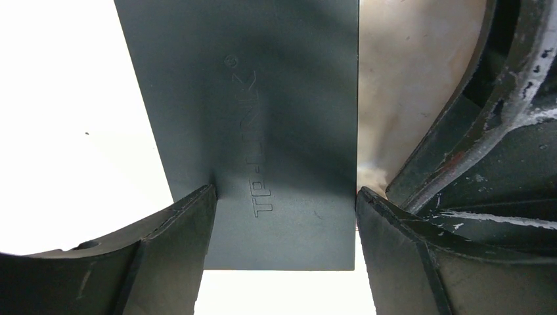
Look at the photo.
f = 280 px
Between the dark grey TP-LINK switch seen at column 276, row 98 and the point at column 155, row 236, the greater distance from the camera belongs to the dark grey TP-LINK switch seen at column 276, row 98.
Between the point at column 56, row 163 and the point at column 351, row 18, the more distant from the lens is the point at column 56, row 163.
The depth at the point at column 174, row 117 is 137 millimeters.
Seen from the camera, the point at column 152, row 92 lies at a depth of 132 millimeters.
Along the camera's viewing axis, the point at column 201, row 135 is 140 millimeters out.
From where the picture was taken, the point at column 276, row 123 is about 135 millimeters away.
The distance of the point at column 56, row 163 from the dark grey TP-LINK switch seen at column 276, row 98 is about 159 millimeters.
The vector from the point at column 174, row 117 to the point at column 201, row 135 has a length of 15 millimeters.
